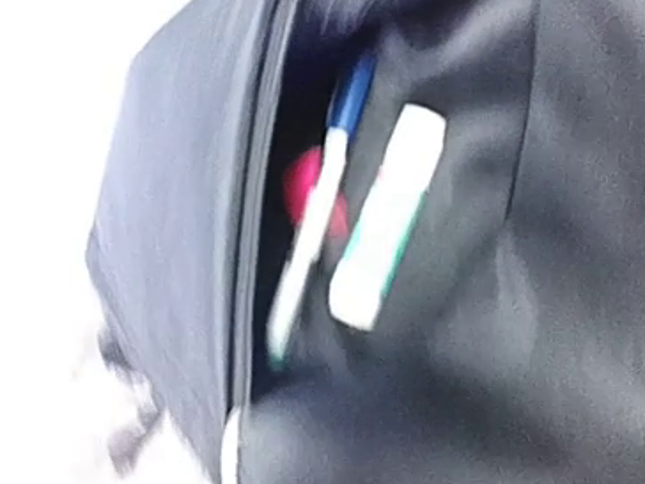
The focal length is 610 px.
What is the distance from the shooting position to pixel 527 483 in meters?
0.178

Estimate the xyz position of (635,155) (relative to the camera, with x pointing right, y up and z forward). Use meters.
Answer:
(0.096, 0.026, 0.169)

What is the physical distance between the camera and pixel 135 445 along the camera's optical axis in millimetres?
447

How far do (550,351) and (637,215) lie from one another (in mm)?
55

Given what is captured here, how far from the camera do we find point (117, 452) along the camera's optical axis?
0.462 meters

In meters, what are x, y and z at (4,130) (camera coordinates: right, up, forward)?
(-0.302, 0.102, 0.516)

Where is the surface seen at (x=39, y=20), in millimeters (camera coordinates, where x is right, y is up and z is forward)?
(-267, 204, 502)

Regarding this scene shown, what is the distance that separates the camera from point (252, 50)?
172mm

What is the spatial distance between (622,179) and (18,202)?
54.0cm

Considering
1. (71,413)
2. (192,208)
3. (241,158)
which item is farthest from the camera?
(71,413)

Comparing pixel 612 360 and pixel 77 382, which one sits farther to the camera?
pixel 77 382

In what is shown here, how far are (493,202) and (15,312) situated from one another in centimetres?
53.0

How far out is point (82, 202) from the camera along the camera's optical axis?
23.08 inches

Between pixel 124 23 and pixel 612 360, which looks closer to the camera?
pixel 612 360

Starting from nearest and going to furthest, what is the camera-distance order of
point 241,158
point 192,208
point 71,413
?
1. point 241,158
2. point 192,208
3. point 71,413

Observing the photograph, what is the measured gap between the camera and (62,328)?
1.995ft

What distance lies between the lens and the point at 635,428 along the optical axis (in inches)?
6.69

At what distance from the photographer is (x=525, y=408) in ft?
0.634

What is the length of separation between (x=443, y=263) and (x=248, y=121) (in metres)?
0.096

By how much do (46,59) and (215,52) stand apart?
1.355 feet

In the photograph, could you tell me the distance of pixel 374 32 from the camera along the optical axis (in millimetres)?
240

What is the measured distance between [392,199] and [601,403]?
0.354 ft
